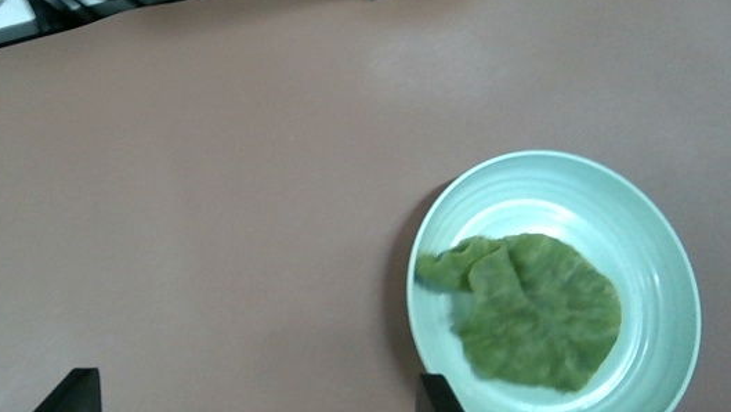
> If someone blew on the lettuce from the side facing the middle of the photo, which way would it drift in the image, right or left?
Right
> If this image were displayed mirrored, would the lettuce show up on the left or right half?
Left
